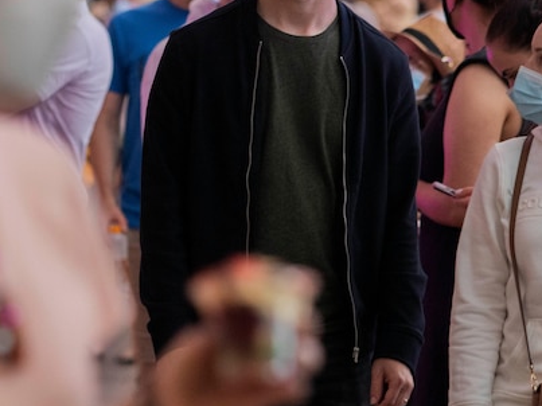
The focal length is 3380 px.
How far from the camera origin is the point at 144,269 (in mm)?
8003

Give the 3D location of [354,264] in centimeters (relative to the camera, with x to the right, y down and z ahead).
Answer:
(20, 14, 795)

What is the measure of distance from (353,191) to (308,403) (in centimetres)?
53

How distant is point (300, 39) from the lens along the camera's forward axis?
26.4 feet

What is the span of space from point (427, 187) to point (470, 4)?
114cm

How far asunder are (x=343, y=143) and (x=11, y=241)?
410cm

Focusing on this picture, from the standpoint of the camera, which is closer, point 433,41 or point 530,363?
point 530,363

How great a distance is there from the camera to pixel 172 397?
12.5 feet

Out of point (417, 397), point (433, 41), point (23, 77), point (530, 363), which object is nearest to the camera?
point (23, 77)

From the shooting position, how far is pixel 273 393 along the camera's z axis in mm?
3560

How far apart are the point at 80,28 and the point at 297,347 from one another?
7.67 metres

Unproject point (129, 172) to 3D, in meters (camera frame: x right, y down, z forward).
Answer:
(-0.54, -0.12, 12.89)

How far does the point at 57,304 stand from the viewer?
3883mm

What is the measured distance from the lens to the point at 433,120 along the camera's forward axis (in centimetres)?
985

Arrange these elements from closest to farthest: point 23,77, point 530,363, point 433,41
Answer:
point 23,77 < point 530,363 < point 433,41

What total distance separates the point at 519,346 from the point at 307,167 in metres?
0.66

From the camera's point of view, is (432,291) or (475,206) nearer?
(475,206)

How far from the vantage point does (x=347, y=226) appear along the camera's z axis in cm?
789

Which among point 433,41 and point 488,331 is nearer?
point 488,331

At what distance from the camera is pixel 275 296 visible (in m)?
3.33

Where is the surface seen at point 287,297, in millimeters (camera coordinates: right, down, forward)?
(16, 94, 3343)

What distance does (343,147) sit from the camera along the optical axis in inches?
311

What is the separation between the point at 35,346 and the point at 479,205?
13.9 ft
